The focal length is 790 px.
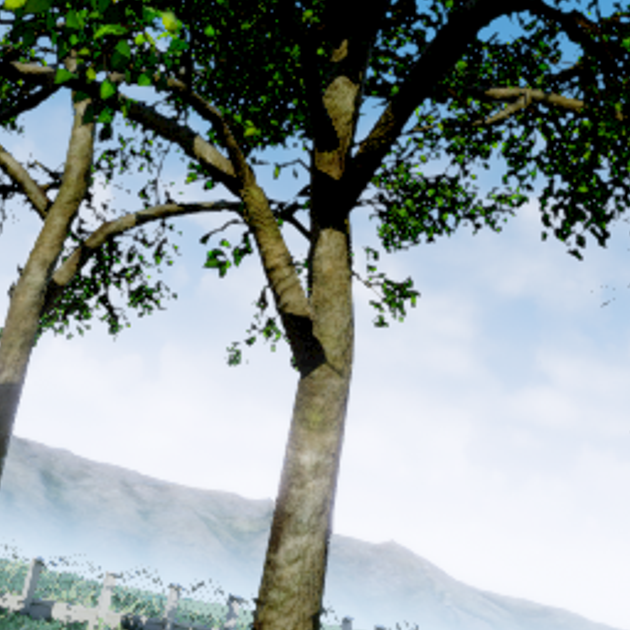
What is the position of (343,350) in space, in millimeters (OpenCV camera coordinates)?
(307, 354, 9156)

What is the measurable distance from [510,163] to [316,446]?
24.4 metres

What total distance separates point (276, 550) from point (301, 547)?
253 mm

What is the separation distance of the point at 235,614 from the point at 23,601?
362 inches

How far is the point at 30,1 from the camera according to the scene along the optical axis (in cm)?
358

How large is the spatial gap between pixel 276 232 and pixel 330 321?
53.0 inches

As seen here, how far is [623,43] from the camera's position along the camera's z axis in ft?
36.9

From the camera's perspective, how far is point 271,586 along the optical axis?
26.6 ft

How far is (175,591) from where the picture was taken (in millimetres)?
33090

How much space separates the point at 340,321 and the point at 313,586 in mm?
2863

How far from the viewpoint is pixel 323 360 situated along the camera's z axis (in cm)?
903

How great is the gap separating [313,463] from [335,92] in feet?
16.1

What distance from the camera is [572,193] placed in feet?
41.2

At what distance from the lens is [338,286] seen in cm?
941

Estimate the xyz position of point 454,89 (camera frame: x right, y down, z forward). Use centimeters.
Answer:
(294, -488, 1645)

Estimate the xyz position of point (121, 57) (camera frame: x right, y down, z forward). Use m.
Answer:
(-1.12, -1.50, 4.36)

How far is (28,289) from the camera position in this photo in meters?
21.7

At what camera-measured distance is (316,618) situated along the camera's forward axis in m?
8.19
